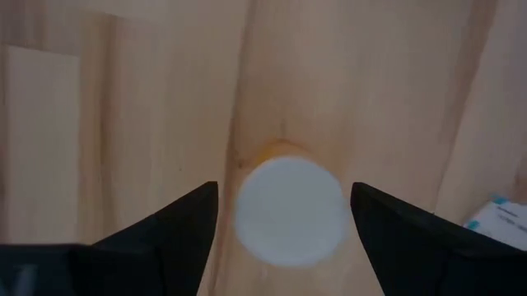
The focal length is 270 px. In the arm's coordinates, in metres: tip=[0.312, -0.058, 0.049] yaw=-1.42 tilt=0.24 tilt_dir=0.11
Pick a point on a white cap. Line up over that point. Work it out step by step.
White cap: at (288, 210)
Where the gripper would land: (290, 196)
Gap right in the image ≈ -0.001 m
Gap up in the image ≈ -0.002 m
Image right, in the arm's axes = (cos(yaw), sin(yaw)) = (cos(-1.42), sin(-1.42)) = (0.150, -0.989)
Image up, in the arm's axes = (-sin(yaw), cos(yaw)) = (0.989, 0.150)
Move = gap right × image right + gap up × image up = -0.001 × (0.150, -0.989) + (-0.002) × (0.989, 0.150) = (-0.002, 0.001) m
Target = tip + move = (0.312, -0.058) + (-0.002, 0.001) = (0.310, -0.057) m
Distance to move = √((-0.002)² + 0.001²) = 0.002 m
Lined up already (within 0.02 m)? 0.002 < 0.02, so yes
